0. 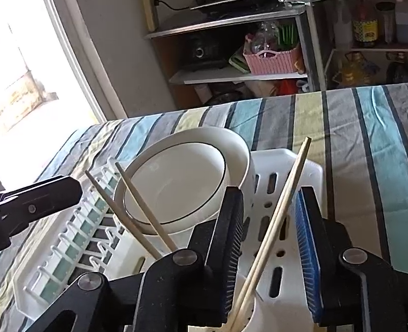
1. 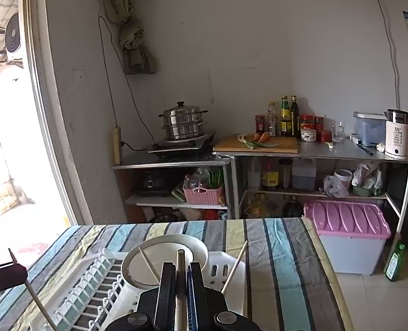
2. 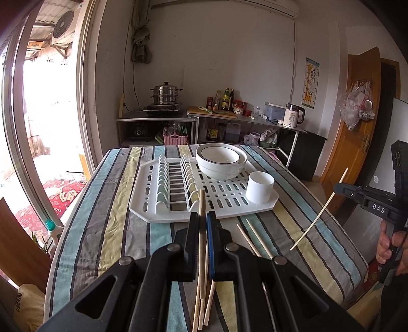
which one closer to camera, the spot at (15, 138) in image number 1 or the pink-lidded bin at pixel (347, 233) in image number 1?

The nearer one is the pink-lidded bin at pixel (347, 233) in image number 1.

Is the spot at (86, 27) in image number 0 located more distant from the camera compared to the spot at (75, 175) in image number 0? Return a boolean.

True

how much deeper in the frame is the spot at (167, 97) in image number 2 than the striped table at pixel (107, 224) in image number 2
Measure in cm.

99.7 cm.

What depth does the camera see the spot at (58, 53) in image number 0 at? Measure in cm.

Around 121.9 cm.

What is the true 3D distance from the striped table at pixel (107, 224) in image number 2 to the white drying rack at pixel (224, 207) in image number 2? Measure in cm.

Looks like 28.3 cm.

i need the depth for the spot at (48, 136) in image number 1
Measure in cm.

Approximately 112.8 cm.

